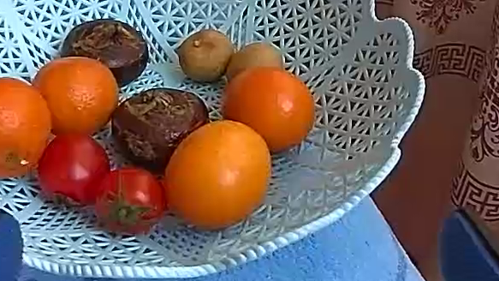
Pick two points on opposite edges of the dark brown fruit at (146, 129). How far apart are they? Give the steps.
Physical size ~ 3.6 cm
Edge pixels: (125, 152), (184, 91)
Apparent size = sqrt((184 - 125)**2 + (152 - 91)**2) = 85 px
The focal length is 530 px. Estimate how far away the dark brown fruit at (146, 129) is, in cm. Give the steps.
Distance from the camera = focal length * physical size / apparent size = 530 * 3.6 / 85 = 22.4 cm
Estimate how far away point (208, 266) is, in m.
0.13
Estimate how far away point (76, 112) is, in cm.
20.8
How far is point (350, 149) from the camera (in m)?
0.20
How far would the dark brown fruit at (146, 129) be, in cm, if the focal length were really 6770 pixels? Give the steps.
Distance from the camera = focal length * physical size / apparent size = 6770 * 3.6 / 85 = 286.7 cm
